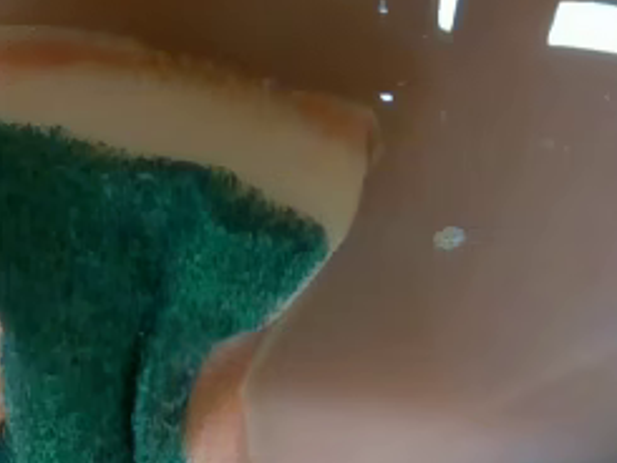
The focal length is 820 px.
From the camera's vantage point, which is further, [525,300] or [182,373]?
[525,300]

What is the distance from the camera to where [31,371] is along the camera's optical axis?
0.302 ft

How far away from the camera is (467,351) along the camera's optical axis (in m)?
0.123

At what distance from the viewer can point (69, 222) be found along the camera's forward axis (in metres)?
0.083

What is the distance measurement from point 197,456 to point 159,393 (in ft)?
0.056

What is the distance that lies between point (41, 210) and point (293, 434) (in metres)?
0.064

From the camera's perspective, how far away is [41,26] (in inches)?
3.79

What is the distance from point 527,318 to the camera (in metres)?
0.121

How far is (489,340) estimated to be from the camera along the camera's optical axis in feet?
0.403

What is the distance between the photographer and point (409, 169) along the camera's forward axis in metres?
0.109

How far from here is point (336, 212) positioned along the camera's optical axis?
93 mm

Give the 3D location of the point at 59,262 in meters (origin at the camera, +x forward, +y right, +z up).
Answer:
(0.085, -0.027, -0.003)

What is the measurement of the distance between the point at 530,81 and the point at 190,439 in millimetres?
60

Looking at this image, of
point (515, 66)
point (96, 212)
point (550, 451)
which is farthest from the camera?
point (550, 451)

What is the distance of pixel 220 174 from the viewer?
0.275ft

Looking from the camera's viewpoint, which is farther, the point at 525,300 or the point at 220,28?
the point at 525,300

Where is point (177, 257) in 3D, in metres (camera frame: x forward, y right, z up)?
(0.085, -0.014, -0.003)

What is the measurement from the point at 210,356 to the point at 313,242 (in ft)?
0.061

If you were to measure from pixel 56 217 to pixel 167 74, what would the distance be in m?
0.023

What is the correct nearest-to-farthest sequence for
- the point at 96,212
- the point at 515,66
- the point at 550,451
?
1. the point at 96,212
2. the point at 515,66
3. the point at 550,451

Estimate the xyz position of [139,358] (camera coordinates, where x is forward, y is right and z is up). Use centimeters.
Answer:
(9.2, -1.9, -1.4)

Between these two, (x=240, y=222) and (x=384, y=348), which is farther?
(x=384, y=348)

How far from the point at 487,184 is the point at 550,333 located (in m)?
0.025
